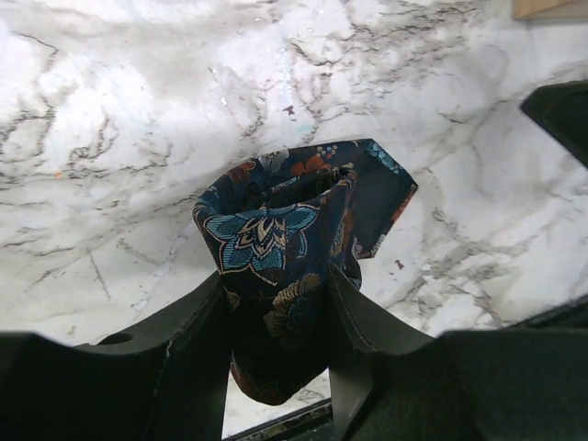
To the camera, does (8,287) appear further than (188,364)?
Yes

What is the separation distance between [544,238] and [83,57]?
368 mm

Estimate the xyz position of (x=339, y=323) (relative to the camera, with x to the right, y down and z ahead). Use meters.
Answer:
(0.011, 0.026, 0.093)

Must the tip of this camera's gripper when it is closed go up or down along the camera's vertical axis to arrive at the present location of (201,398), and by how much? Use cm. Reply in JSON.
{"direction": "down", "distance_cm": 2.4}

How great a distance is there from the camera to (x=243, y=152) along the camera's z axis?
20.7cm

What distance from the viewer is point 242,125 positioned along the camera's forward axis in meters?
0.203

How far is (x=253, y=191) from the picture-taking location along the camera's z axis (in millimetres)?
186

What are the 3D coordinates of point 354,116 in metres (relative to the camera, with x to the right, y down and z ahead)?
(0.036, -0.068, 0.226)

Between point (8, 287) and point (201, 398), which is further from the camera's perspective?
point (8, 287)

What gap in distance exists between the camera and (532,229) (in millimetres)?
311

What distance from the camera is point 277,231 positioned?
123 millimetres

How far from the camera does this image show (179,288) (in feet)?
0.697

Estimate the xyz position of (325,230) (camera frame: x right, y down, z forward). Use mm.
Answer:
(11, 2, 133)

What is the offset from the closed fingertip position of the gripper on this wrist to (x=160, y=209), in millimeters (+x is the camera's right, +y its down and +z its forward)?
(-69, -27, 49)

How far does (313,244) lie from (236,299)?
0.108 feet

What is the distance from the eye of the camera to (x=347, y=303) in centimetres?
9.9

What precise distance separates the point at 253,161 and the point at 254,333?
96 millimetres

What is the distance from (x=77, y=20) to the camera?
0.166m

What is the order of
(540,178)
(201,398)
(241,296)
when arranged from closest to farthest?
(201,398) → (241,296) → (540,178)

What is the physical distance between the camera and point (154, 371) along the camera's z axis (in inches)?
2.38

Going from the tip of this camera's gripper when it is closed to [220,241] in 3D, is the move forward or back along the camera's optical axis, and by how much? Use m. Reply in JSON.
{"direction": "back", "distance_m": 0.023}

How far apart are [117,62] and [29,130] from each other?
0.053m

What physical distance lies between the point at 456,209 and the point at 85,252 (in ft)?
0.819

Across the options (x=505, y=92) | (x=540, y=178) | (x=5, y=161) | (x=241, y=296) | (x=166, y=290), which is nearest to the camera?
(x=241, y=296)

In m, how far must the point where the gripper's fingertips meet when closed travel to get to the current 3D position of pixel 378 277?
0.133

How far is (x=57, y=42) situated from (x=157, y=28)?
0.045m

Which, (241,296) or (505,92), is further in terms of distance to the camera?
(505,92)
